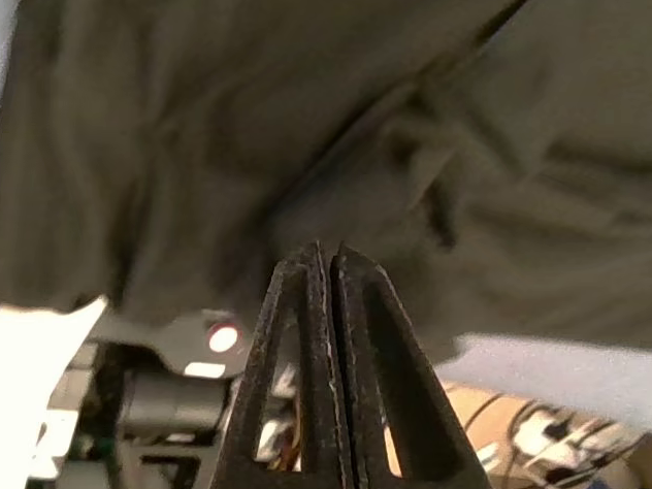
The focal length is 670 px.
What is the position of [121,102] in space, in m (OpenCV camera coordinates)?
(-0.061, -0.042, 0.197)

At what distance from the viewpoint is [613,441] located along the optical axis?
1.447 metres

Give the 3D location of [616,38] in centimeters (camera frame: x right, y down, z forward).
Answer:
(10.8, -7.6, 26.0)

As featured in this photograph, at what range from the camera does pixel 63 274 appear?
9.30 inches

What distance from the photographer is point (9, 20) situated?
0.199 meters

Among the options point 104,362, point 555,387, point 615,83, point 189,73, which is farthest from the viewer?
point 104,362

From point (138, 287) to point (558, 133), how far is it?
0.587 feet

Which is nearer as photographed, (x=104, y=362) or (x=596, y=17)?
(x=596, y=17)

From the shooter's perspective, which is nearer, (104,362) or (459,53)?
(459,53)

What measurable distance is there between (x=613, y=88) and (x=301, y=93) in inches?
5.64

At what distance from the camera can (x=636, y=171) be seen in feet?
1.003

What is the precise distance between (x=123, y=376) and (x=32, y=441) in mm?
117

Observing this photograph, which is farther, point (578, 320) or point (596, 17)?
point (578, 320)

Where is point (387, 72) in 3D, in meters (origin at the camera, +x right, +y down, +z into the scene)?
(0.018, -0.052, 0.207)

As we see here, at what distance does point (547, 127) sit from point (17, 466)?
2.103ft

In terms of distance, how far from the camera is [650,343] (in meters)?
0.397

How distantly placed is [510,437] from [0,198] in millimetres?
1293

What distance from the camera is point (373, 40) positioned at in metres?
0.205

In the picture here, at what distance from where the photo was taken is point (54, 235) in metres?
0.228

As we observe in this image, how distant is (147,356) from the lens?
0.726 metres

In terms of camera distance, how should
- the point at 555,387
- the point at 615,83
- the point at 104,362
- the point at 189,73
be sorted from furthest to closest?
1. the point at 104,362
2. the point at 555,387
3. the point at 615,83
4. the point at 189,73

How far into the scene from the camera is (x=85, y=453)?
2.505ft

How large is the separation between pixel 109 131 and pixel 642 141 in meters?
0.223
